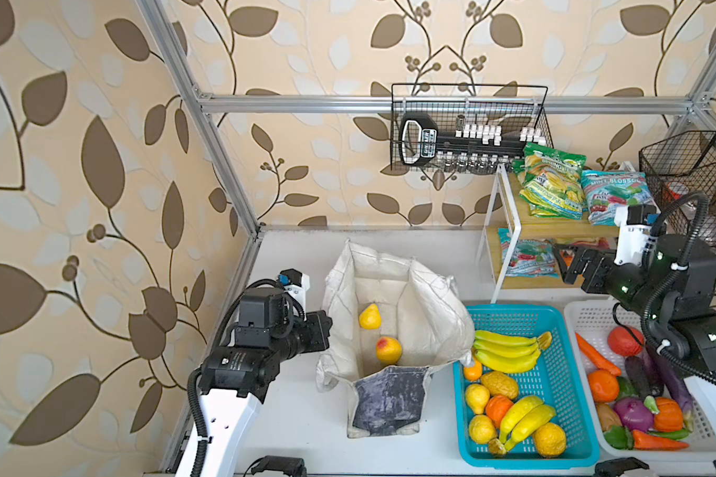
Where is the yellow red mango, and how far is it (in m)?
(389, 350), 0.906 m
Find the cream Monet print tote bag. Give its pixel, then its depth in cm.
(428, 312), 84.7 cm
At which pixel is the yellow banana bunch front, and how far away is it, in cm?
(525, 416), 78.6 cm
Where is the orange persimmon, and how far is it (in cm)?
(497, 406), 81.4 cm
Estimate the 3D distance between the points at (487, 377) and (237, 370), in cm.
56.3
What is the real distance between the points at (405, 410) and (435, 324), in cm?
19.7
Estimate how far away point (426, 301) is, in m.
0.831
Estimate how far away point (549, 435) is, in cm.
77.5
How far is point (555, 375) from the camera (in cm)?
87.5
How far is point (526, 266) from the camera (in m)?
0.891
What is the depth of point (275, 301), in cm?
56.6
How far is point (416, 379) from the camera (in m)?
0.704
